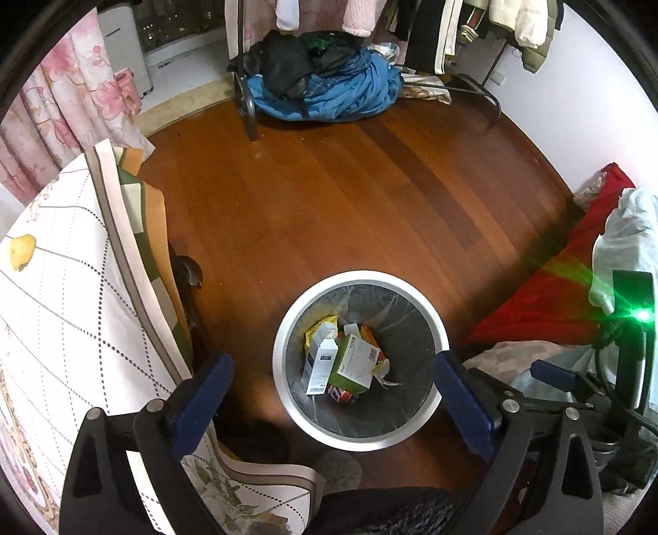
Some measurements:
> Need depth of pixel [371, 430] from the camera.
30.8 cm
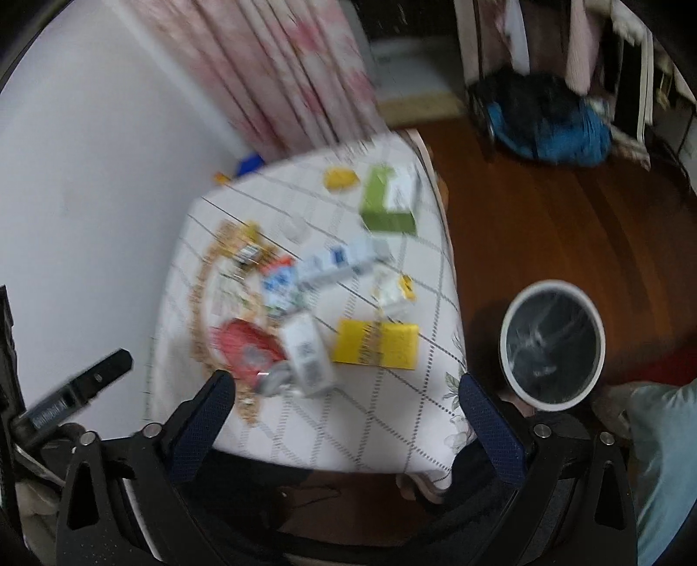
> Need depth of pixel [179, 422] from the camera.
6.9 cm
